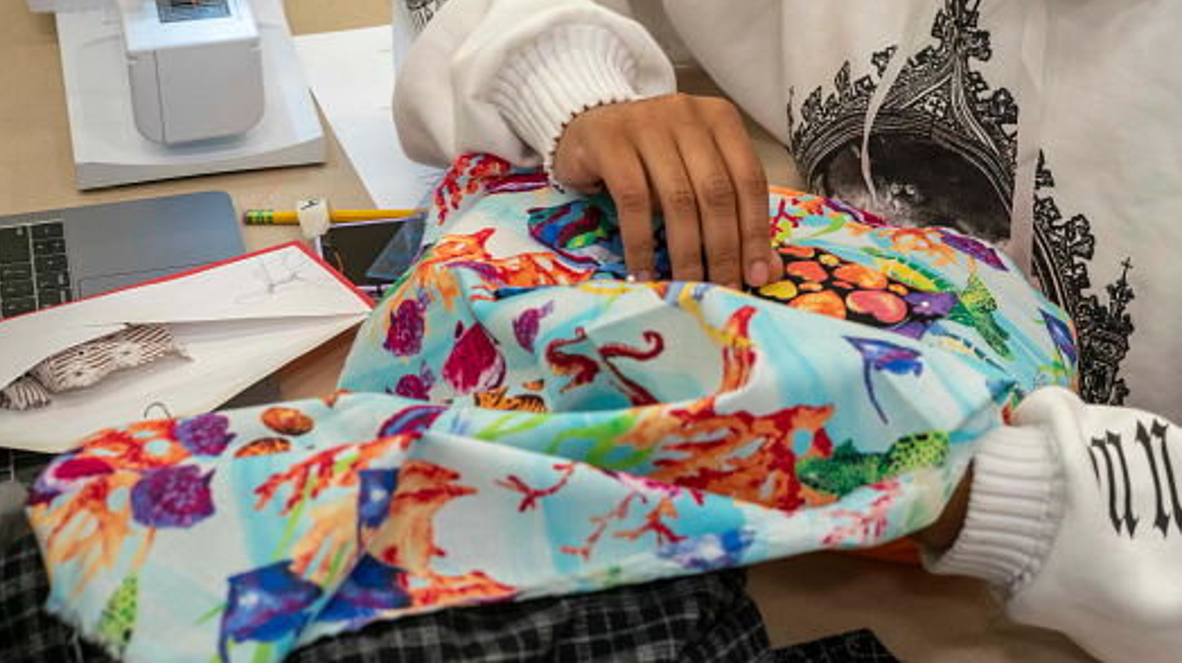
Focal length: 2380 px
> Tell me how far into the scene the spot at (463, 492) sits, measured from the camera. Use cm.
Looks like 102.5 cm.
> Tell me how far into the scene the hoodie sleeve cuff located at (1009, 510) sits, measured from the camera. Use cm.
Looks like 107.0 cm.
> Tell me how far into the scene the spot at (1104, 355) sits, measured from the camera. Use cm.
Looks like 131.7 cm.
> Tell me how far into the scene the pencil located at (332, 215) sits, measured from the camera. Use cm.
Looks like 137.6 cm.
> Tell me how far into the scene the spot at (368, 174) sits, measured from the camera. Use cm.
Looks like 142.4 cm.
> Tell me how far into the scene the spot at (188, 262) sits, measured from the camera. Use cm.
Looks like 132.6 cm.
